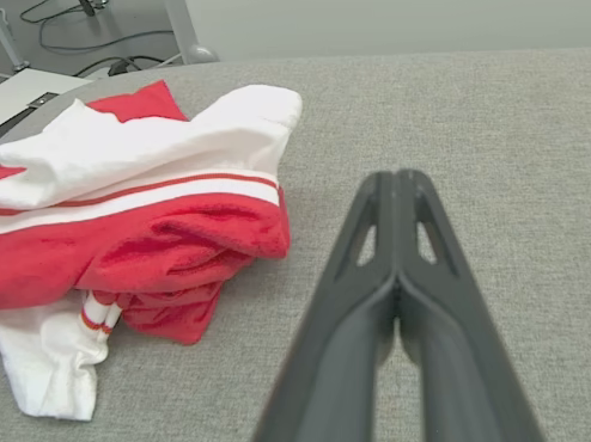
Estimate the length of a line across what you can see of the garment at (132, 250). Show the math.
Real span ≈ 11.5 cm
Edges: (23, 140), (206, 325)
Span in pixels = √((206 − 23)² + (325 − 140)²) = 260 px
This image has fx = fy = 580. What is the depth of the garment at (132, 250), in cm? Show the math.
Distance = focal length × real span / span in pixels = 580 × 11.5 / 260 = 25.7 cm
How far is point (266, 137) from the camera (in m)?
0.258
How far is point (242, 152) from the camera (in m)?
0.258
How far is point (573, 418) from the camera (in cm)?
21.8
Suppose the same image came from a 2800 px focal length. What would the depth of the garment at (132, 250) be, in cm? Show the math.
Distance = focal length × real span / span in pixels = 2800 × 11.5 / 260 = 123.8 cm
